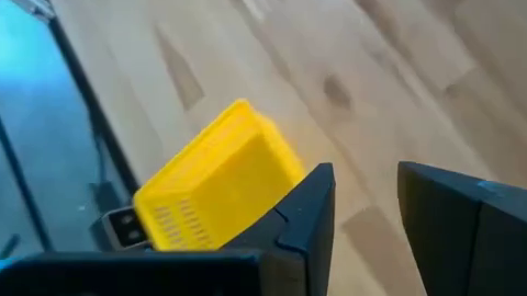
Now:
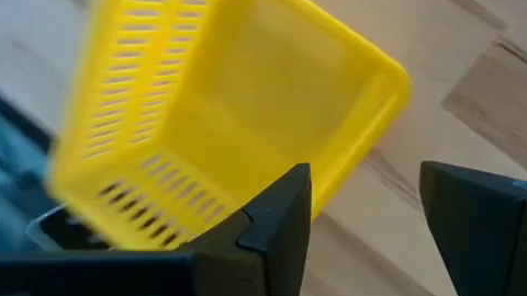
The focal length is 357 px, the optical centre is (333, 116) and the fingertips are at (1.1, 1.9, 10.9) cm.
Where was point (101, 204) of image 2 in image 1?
[153, 216]
